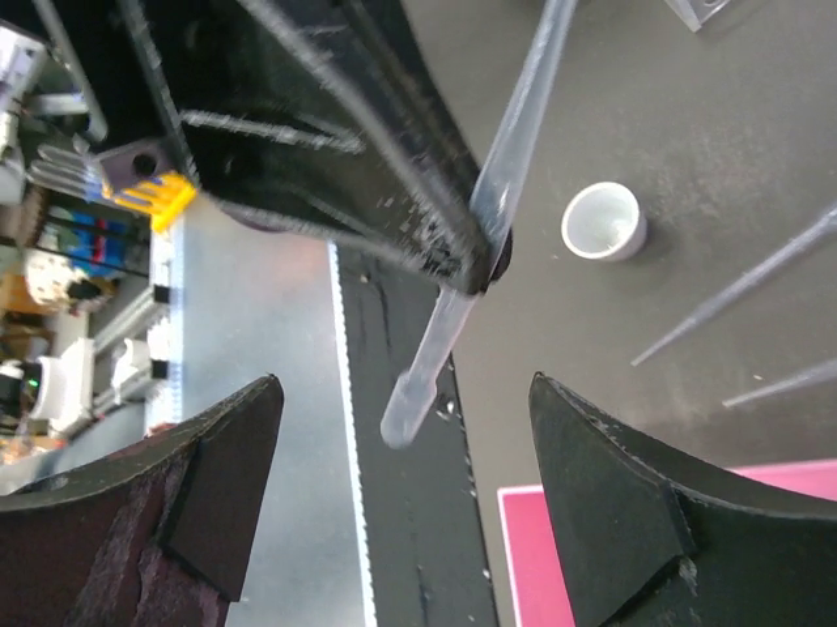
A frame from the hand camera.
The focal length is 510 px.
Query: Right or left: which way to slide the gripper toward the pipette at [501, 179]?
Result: Right
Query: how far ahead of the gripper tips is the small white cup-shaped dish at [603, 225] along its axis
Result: 16cm
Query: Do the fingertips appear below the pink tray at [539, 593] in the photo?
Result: No
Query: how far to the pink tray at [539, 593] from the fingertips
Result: 19cm
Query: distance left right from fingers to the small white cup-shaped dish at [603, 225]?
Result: 12cm right
